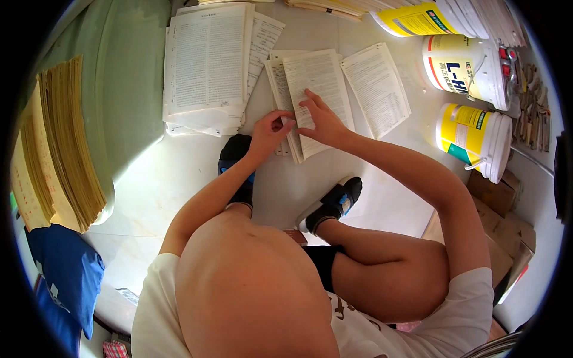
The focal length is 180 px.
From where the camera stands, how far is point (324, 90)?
477 millimetres

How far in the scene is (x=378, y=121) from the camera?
0.565 meters

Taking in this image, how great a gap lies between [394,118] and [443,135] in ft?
1.104

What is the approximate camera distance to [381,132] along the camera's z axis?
1.929 feet

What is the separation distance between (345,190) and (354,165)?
9.6 cm

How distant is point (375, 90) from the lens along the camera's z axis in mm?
516

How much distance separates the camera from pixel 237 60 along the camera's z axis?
0.378m

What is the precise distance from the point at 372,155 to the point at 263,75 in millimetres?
336

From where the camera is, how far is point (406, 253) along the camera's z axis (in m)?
0.246

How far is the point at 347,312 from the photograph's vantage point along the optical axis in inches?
7.94

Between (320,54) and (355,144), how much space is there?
296mm

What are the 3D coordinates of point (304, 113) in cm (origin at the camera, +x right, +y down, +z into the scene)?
(4.1, -18.3, 49.6)

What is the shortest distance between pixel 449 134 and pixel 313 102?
27.14 inches

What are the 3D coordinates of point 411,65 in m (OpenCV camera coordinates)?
(0.553, -0.516, 0.578)

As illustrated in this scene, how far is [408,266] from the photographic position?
8.71 inches

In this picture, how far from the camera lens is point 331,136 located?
0.387 m

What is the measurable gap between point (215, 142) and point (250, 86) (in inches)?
6.84

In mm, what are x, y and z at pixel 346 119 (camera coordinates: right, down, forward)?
(174, -181, 525)
